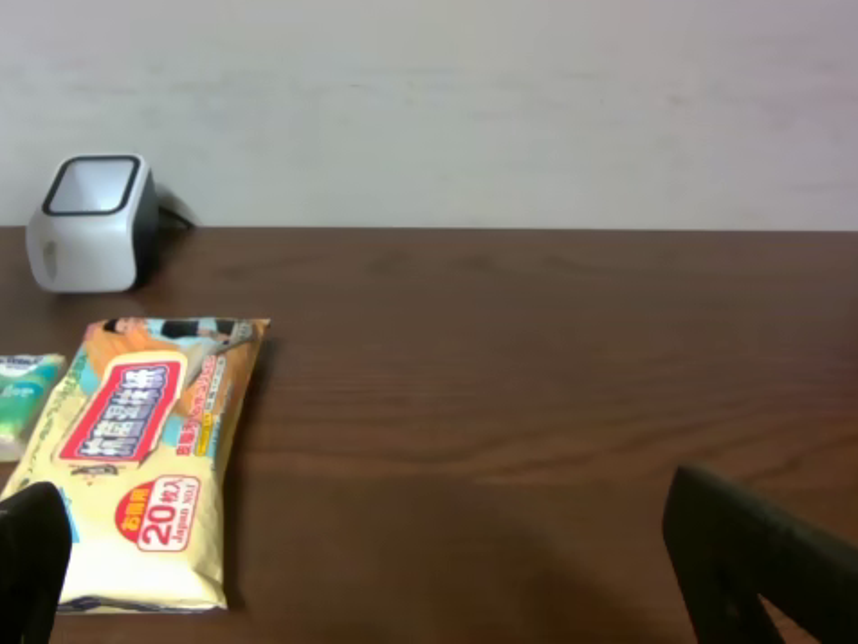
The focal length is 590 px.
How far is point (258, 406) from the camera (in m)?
0.368
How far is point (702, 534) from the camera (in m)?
0.085
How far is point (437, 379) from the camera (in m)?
0.388
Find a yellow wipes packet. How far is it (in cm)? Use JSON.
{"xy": [130, 444], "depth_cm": 28.5}
